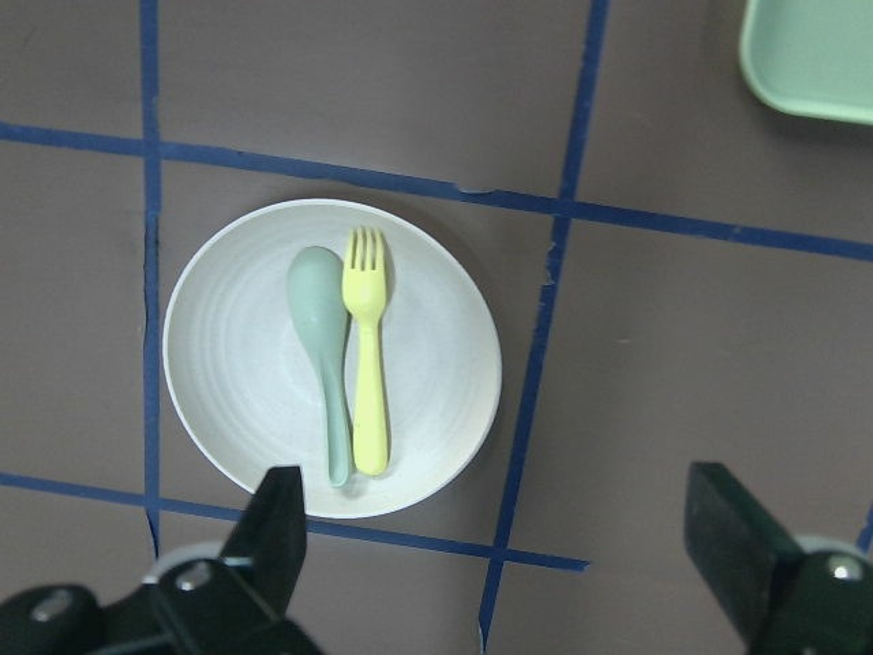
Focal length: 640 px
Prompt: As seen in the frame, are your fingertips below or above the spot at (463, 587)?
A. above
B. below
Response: A.

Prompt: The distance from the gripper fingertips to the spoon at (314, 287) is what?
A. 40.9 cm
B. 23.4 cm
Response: B.

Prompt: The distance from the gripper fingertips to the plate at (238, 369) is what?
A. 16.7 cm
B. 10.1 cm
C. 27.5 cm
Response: C.

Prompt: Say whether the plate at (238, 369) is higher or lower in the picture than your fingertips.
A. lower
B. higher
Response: B.

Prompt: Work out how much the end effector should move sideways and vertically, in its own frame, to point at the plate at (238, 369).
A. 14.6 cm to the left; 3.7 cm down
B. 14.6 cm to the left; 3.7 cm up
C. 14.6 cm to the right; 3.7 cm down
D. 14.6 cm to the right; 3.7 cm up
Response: A.

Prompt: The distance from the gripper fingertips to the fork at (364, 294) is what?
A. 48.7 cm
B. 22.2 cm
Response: B.

